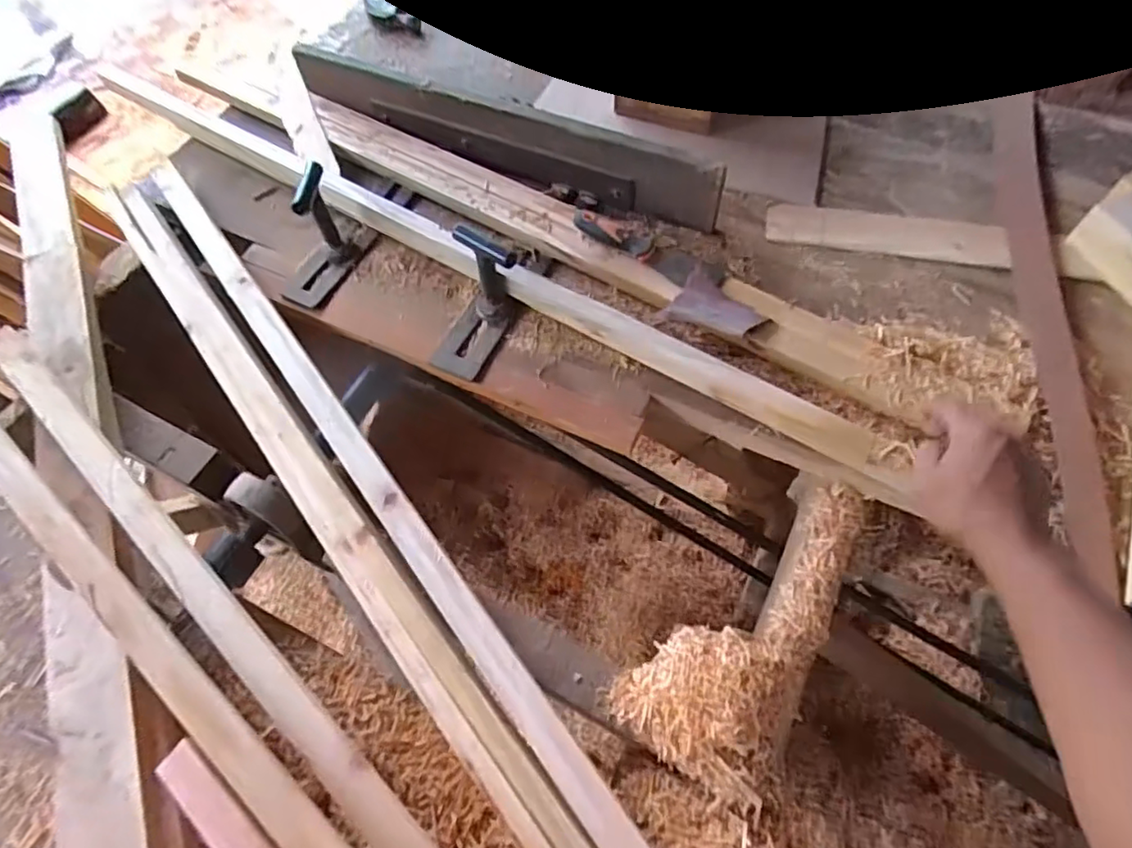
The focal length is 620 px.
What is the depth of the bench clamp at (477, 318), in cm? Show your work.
Edges: (487, 236), (463, 379)
True size ≈ 16.4 cm
Size in the image = √((487 − 463)² + (379 − 236)²) = 145 px
Distance = focal length × true size ÷ size in the image = 620 × 16.4 ÷ 145 = 70.1 cm
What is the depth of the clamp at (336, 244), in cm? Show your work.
Edges: (307, 161), (317, 309)
True size ≈ 18.7 cm
Size in the image = √((317 − 307)² + (309 − 161)²) = 148 px
Distance = focal length × true size ÷ size in the image = 620 × 18.7 ÷ 148 = 78.3 cm
